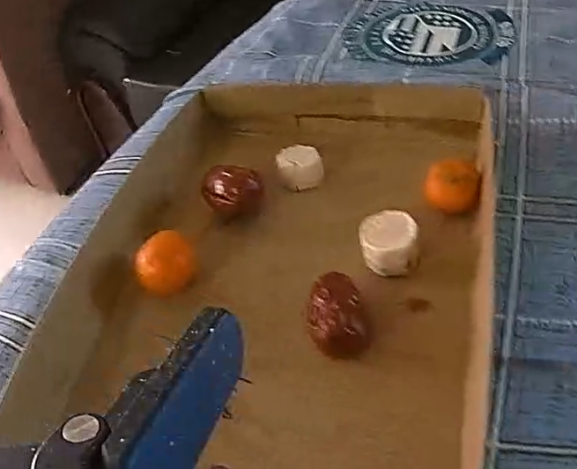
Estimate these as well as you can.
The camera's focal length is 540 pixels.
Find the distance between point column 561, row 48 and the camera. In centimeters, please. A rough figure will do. It's roughly 40 centimeters from the lens.
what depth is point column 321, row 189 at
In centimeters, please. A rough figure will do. That's 33 centimeters.
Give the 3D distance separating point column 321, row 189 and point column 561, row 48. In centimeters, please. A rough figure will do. approx 26 centimeters
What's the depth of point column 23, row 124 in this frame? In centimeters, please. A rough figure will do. About 146 centimeters.
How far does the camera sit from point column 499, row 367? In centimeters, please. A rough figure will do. 23 centimeters from the camera.
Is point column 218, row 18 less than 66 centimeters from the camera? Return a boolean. false
